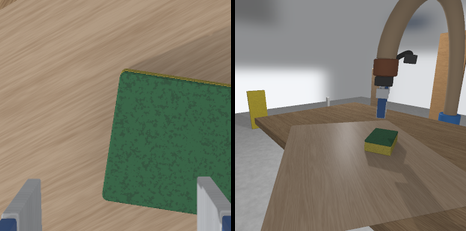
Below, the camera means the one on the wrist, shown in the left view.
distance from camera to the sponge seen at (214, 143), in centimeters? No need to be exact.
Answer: Approximately 20 centimeters.
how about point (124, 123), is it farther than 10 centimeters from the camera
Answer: Yes
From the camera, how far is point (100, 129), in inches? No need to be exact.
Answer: I'd estimate 9 inches.
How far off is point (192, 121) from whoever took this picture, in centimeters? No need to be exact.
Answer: About 20 centimeters from the camera.
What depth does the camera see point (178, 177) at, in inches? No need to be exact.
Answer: Around 8 inches.
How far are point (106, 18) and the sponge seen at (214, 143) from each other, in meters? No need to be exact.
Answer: My estimate is 0.10 meters.
